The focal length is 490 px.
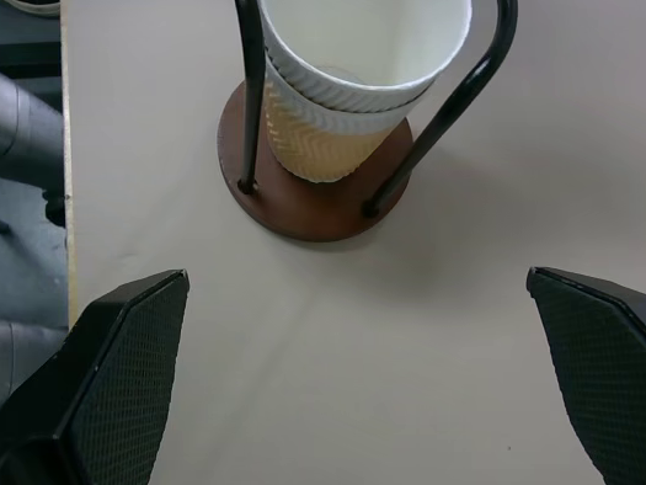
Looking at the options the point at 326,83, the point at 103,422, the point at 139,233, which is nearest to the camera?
the point at 103,422

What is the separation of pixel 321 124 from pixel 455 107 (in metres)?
0.049

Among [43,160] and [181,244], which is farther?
[43,160]

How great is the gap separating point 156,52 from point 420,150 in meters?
0.169

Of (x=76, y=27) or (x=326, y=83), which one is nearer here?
(x=326, y=83)

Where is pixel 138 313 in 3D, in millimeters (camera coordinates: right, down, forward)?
(-29, 11, 75)

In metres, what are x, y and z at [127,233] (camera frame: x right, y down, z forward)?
(-0.098, -0.005, 0.240)

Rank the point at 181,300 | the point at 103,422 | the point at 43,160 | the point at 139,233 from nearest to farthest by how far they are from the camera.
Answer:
the point at 103,422, the point at 181,300, the point at 139,233, the point at 43,160

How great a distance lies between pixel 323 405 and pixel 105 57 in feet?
0.715

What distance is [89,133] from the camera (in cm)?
24.7

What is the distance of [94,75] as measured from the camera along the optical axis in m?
0.254

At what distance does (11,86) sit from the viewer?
1.445 ft

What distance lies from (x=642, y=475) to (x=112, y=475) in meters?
0.073

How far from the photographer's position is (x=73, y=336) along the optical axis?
2.73 inches

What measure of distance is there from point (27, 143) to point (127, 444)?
0.484m

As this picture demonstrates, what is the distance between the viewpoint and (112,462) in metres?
0.064

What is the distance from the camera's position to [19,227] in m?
0.974

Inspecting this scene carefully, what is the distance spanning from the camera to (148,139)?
0.829 feet

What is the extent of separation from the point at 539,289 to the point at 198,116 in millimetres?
212

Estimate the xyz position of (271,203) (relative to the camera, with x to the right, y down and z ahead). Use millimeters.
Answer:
(-27, -20, 249)

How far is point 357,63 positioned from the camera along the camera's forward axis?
0.233m

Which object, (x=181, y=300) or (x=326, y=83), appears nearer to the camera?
(x=181, y=300)

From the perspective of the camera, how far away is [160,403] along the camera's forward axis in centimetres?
8.3
